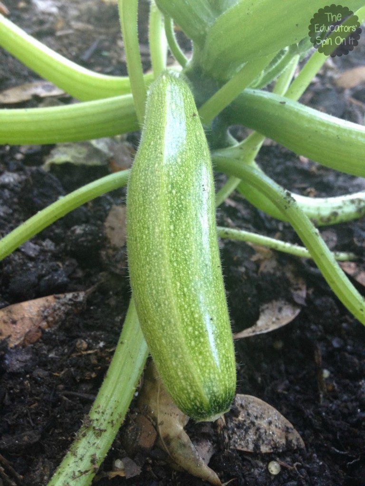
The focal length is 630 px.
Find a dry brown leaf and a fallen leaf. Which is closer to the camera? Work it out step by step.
Dry brown leaf: pixel (260, 427), depth ~ 32.9 cm
Fallen leaf: pixel (92, 153), depth ~ 43.3 cm
Comparison: 32.9 < 43.3
Closer: dry brown leaf
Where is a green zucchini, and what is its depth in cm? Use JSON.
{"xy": [178, 254], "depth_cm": 26.6}
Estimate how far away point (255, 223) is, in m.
0.433
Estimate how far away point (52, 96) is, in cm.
46.7
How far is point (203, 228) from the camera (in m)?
0.274
